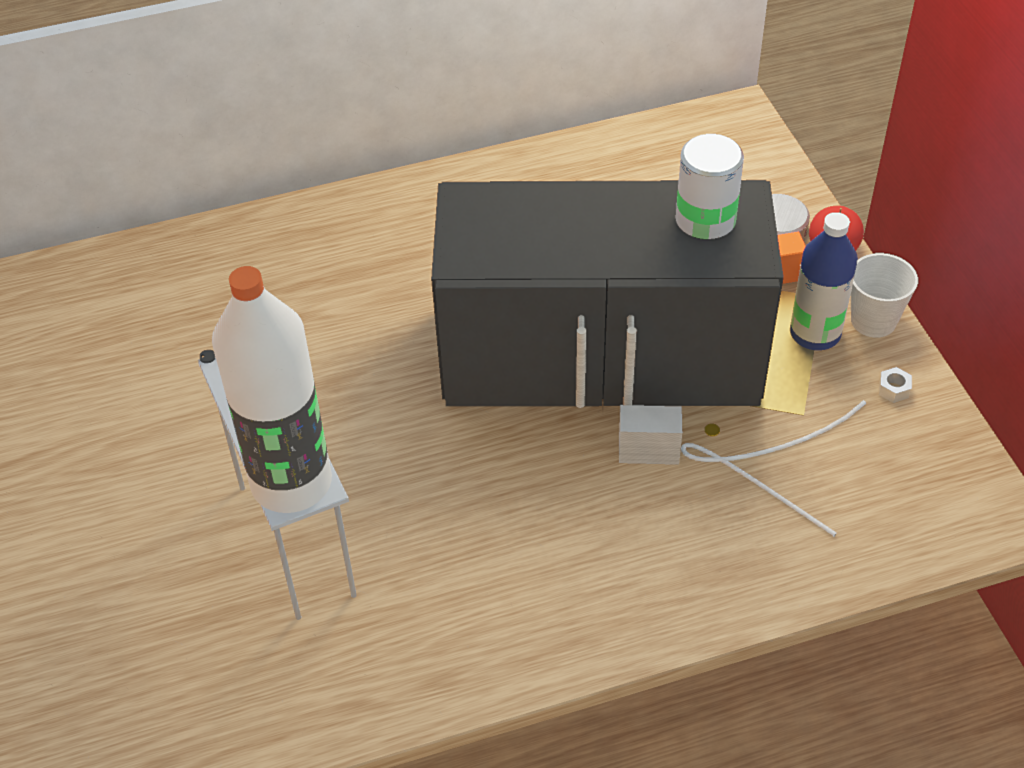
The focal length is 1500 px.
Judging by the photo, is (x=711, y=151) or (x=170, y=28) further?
(x=170, y=28)

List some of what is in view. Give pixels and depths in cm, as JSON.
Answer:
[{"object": "bottle", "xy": [824, 286], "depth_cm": 192.2}]

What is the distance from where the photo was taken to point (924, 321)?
2609 mm

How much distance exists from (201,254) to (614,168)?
623 mm

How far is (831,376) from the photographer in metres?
1.986

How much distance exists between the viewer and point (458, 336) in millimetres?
1858

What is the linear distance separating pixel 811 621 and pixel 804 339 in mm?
426

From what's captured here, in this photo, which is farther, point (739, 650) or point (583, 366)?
point (583, 366)

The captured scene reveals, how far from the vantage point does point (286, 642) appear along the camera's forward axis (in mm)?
1746

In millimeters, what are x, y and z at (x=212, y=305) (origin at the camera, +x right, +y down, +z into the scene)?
(-417, -109, 2096)

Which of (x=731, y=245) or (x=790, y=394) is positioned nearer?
(x=731, y=245)

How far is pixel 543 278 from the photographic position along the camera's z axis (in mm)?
1798

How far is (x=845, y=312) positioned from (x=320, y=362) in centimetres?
70.1

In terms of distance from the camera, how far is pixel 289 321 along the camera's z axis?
1.422 m

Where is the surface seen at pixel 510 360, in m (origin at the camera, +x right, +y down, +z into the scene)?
(-0.002, -0.030, 1.891)

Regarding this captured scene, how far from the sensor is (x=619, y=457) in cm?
189.4

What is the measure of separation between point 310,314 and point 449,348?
29.2 cm

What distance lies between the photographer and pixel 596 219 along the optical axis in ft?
6.107
